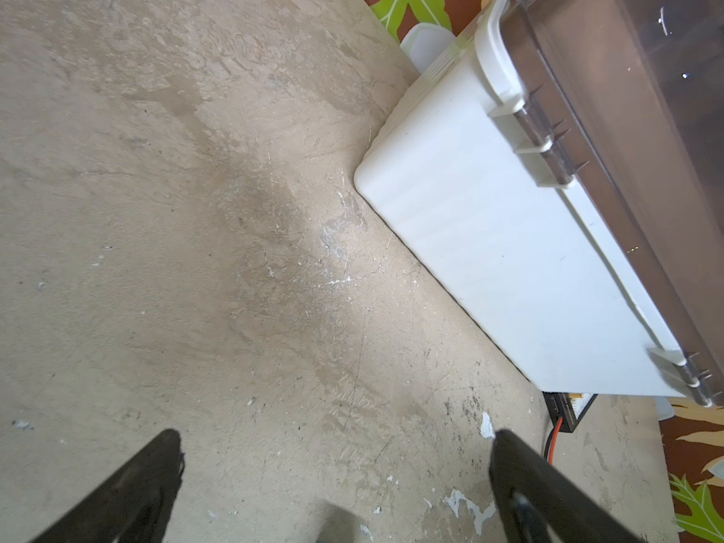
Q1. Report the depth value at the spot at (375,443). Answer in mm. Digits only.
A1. 219

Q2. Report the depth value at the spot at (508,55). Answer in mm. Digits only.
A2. 159

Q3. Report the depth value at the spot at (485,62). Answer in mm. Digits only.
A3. 163

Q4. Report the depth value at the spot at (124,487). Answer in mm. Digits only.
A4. 66

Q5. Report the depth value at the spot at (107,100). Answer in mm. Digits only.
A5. 161

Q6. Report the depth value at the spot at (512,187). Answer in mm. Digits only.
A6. 203

